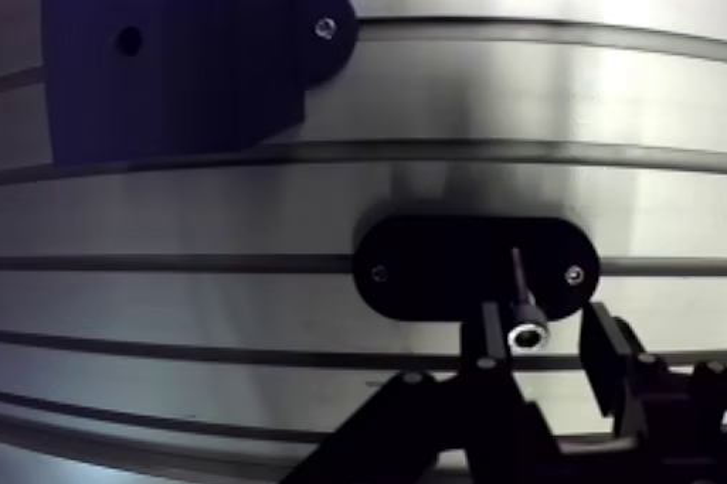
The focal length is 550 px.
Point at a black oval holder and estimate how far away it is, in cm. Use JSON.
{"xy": [423, 269], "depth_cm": 22.4}
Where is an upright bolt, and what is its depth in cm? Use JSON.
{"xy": [526, 336], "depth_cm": 19.0}
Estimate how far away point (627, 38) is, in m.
0.20
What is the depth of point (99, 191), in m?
0.22
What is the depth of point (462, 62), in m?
0.20
